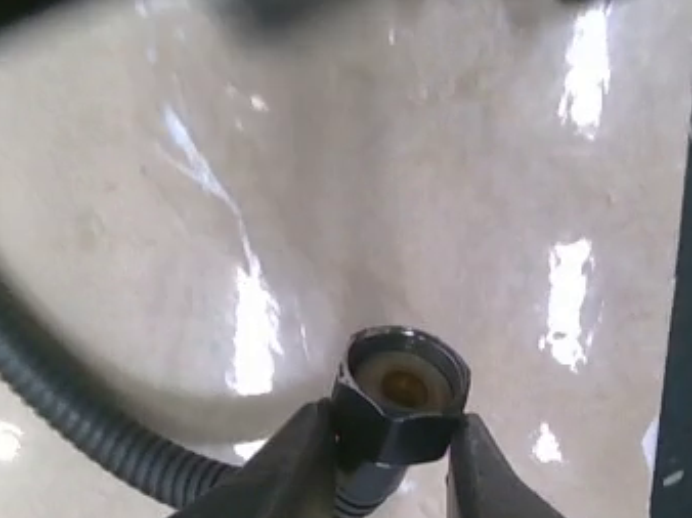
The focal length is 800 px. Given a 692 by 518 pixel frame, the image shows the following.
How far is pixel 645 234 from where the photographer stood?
0.189 meters

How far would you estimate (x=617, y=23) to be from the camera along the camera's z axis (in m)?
0.181

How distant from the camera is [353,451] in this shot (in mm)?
134

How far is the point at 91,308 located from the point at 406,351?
95mm

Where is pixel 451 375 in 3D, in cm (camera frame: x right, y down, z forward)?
(1.9, 2.0, 13.8)

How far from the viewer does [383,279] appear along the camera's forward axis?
0.645ft

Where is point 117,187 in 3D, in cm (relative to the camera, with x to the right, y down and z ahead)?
(-5.4, -1.7, 19.7)

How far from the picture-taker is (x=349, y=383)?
0.131 meters

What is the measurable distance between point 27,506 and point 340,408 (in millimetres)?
123

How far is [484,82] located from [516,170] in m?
0.022

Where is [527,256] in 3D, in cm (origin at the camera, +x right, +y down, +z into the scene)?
(4.5, 0.0, 19.3)

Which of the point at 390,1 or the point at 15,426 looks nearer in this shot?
the point at 390,1

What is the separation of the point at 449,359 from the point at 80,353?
4.24 inches

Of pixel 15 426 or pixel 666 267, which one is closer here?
pixel 666 267

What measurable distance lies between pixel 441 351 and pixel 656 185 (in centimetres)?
8.2

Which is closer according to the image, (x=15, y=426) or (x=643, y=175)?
(x=643, y=175)

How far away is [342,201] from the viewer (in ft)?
0.636

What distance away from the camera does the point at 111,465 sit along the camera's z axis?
0.667ft

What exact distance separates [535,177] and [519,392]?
5.5 cm

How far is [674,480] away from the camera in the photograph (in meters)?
0.203

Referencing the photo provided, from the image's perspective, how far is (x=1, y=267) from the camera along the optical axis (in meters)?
0.204
